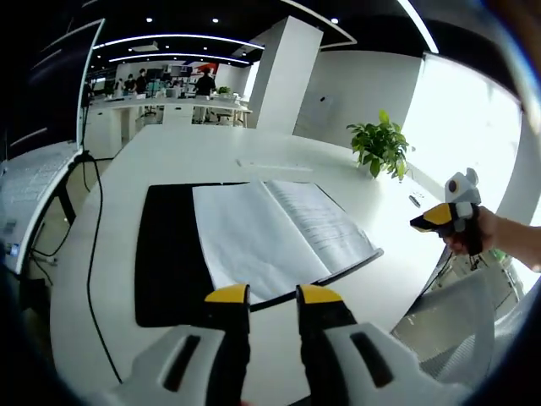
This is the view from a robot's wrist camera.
**Question:** Tell me the distance between point 322,116 and the folder at 166,254.
a) 2.15 m
b) 3.53 m
c) 5.80 m
**Answer:** b

**Question:** Now find how far point 291,128 is from point 269,119.
a) 0.31 m
b) 0.51 m
c) 0.85 m
**Answer:** b

**Question:** is point 258,179 nearer to camera compared to the folder at 166,254
a) Yes
b) No
**Answer:** b

**Question:** Point 322,116 or point 353,118: which one is farther away from the camera?
a) point 322,116
b) point 353,118
**Answer:** a

**Question:** Distance of point 268,268 from the lens?
a) 1.12 m
b) 0.26 m
c) 0.54 m
**Answer:** b

**Question:** which is nearer, point 286,356 or point 269,119
a) point 286,356
b) point 269,119
**Answer:** a

**Question:** How far is point 291,128 from me, looking through this camera?
a) 1.80 m
b) 3.10 m
c) 1.05 m
d) 5.33 m
**Answer:** b

